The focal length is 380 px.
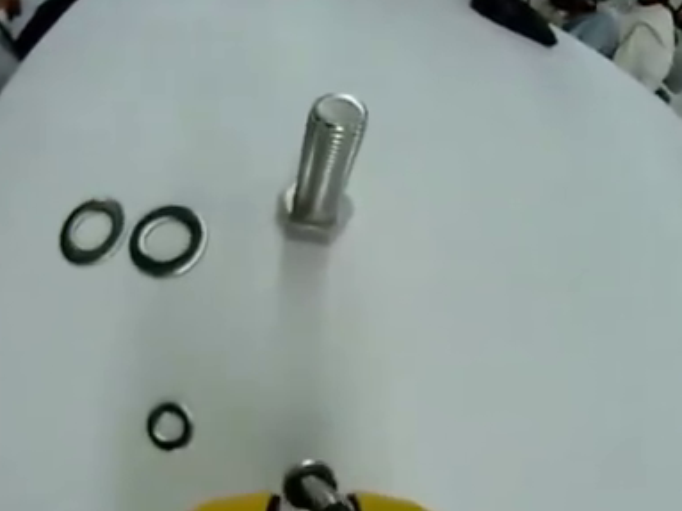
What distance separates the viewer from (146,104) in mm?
188

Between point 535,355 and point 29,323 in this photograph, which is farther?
point 535,355

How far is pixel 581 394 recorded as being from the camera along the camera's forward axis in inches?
6.44

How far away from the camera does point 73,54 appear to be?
207mm

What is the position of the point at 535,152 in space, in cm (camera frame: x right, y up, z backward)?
(13.5, 7.8, -23.5)

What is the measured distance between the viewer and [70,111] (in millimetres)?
180

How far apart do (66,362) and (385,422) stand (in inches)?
5.31

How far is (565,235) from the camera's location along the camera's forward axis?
0.206 meters

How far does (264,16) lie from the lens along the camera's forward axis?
0.248 m

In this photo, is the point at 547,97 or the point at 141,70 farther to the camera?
the point at 547,97

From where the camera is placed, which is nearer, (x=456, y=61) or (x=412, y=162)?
(x=412, y=162)

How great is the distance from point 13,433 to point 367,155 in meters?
0.217

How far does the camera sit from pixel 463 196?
0.197 metres

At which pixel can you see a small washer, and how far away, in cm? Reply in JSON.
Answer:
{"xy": [171, 422], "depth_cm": 12.1}

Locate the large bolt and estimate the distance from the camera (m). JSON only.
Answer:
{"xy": [323, 162], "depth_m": 0.129}

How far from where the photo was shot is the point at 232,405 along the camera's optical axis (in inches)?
5.08

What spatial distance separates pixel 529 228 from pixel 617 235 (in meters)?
0.098

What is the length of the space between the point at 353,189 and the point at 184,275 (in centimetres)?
8.8

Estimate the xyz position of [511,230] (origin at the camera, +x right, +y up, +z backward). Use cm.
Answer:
(9.5, 1.7, -19.6)

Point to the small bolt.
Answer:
(314,488)
